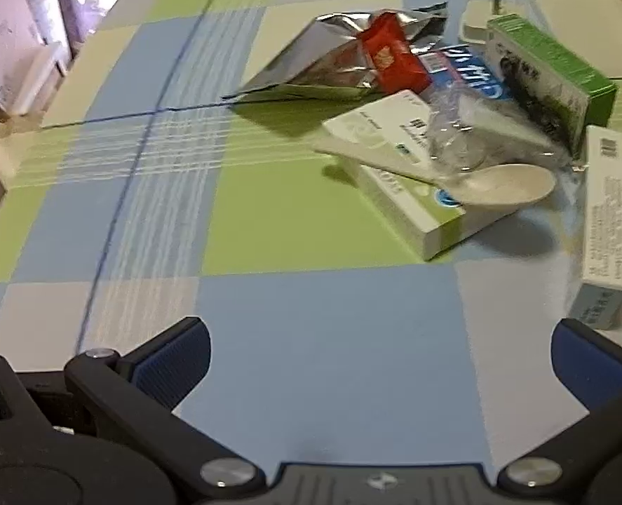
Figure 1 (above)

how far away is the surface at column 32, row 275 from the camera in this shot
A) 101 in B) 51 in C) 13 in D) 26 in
C
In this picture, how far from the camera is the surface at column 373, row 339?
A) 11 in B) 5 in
A
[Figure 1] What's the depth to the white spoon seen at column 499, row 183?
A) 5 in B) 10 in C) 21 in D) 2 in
B
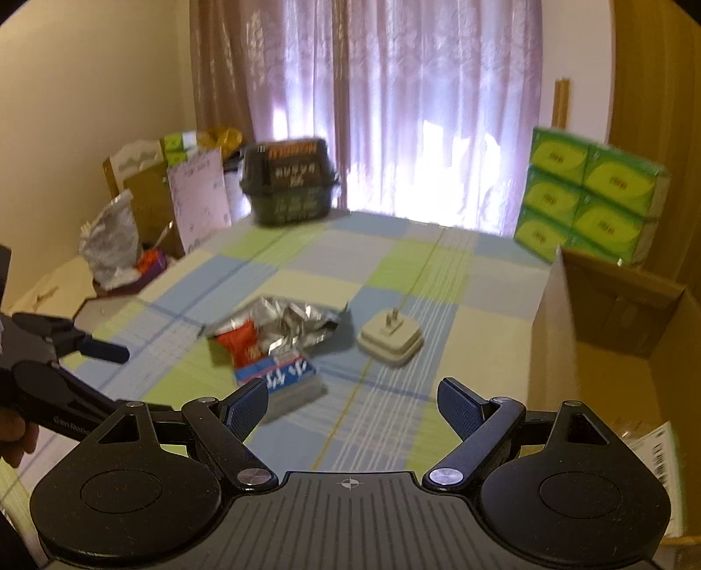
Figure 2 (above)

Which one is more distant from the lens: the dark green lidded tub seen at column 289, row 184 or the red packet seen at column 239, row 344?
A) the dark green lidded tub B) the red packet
A
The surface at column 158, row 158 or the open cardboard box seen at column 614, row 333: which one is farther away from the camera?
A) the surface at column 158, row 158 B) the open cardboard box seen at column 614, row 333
A
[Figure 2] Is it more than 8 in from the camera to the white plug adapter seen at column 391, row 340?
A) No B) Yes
B
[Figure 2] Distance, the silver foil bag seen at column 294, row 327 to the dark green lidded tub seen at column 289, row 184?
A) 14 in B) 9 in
A
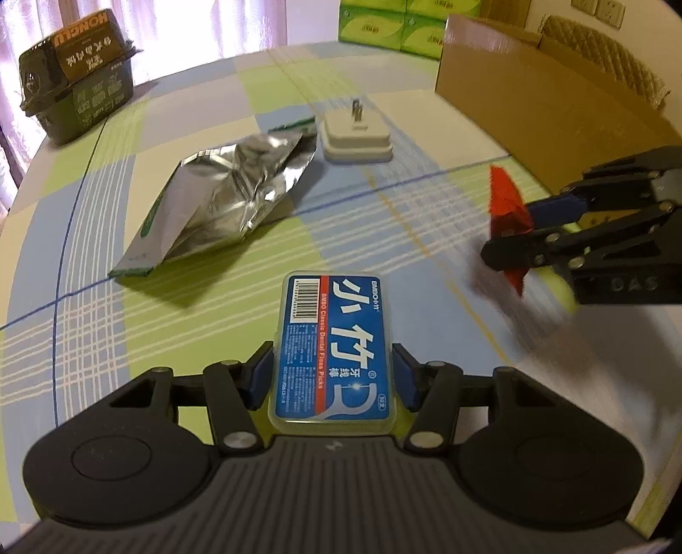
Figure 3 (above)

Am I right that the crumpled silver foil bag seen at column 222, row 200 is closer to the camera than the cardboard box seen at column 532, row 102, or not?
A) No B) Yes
B
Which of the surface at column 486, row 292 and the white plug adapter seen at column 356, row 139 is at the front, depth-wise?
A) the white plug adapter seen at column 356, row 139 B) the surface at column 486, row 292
B
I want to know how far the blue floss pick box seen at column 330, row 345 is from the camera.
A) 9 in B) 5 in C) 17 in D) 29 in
B
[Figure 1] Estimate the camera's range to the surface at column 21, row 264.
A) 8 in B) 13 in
B
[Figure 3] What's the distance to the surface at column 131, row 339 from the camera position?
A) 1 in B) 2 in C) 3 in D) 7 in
D
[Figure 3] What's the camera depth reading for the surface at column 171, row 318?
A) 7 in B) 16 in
A
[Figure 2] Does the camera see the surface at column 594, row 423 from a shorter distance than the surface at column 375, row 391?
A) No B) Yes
B
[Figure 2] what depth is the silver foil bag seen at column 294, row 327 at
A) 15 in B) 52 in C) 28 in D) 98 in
A
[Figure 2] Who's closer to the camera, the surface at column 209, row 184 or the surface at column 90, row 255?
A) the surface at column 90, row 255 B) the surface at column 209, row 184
A
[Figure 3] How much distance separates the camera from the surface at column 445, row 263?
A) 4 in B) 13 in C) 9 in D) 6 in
C
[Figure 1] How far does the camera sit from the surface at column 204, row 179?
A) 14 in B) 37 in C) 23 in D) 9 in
A
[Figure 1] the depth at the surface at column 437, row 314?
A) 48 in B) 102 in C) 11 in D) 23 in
C
